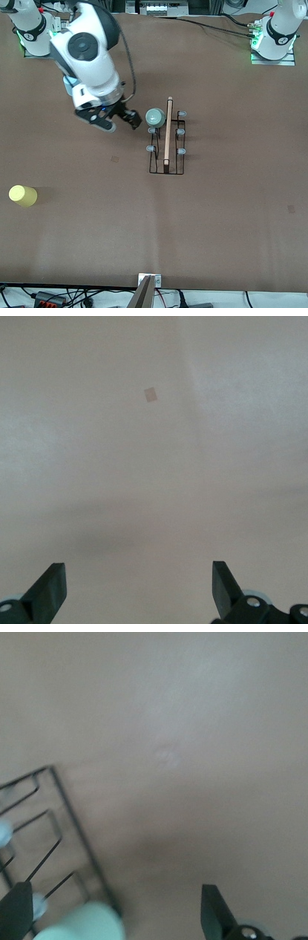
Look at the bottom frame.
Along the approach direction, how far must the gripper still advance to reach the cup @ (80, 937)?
The cup @ (80, 937) is 4.2 in ahead.
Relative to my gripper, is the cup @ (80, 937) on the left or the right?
Left!
